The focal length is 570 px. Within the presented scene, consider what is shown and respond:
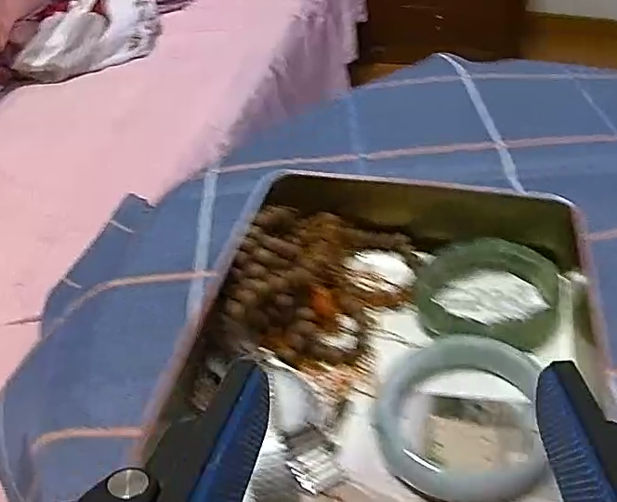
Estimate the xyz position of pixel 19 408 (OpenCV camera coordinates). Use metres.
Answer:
(-0.168, 0.090, 0.290)

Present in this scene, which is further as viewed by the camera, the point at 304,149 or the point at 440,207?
the point at 304,149

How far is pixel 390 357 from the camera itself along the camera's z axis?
0.241 metres

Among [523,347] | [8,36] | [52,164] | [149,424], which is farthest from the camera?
[8,36]

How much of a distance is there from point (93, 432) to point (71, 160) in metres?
0.532

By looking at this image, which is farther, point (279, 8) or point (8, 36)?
point (279, 8)

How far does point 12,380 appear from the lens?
32.4 centimetres

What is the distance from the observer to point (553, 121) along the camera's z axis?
36.5 centimetres

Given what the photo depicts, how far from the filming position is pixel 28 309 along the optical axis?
1.596 feet

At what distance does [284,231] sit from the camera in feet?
0.859

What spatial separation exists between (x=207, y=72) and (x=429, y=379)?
2.338ft

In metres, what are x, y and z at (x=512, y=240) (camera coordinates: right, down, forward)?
(0.097, -0.005, 0.262)

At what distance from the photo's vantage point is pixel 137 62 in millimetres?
889

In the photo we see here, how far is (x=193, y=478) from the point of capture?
3.31 inches

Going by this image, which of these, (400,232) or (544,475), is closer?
(544,475)

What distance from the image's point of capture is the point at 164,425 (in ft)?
0.592

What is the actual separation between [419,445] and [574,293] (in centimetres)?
9.4

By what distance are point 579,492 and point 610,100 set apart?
380 mm

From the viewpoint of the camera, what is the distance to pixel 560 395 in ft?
0.324

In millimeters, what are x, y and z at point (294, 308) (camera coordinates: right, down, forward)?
(-6, 24, 242)

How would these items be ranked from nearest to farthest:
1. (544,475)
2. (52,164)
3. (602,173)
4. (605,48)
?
(544,475)
(602,173)
(52,164)
(605,48)

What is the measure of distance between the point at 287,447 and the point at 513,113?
28.2 cm

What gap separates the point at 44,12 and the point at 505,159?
2.950 feet
